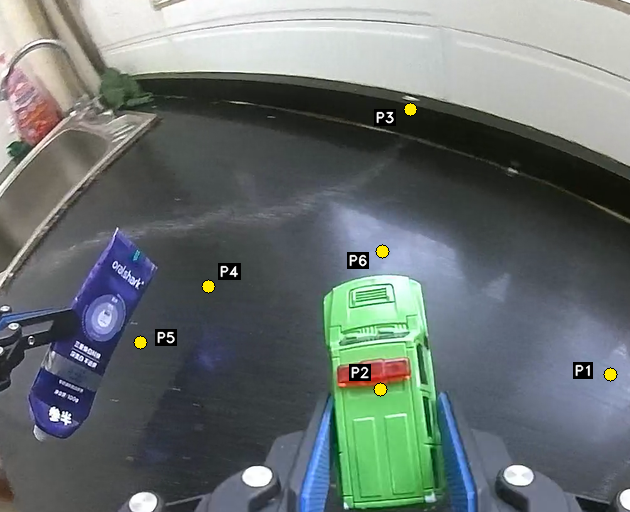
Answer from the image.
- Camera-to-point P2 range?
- Roughly 99 millimetres from the viewpoint.
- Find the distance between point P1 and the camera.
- Roughly 177 millimetres.
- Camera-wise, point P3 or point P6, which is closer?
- The nearer one is point P6.
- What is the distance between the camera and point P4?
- Somewhere near 303 millimetres.
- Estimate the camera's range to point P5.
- That's 289 millimetres.
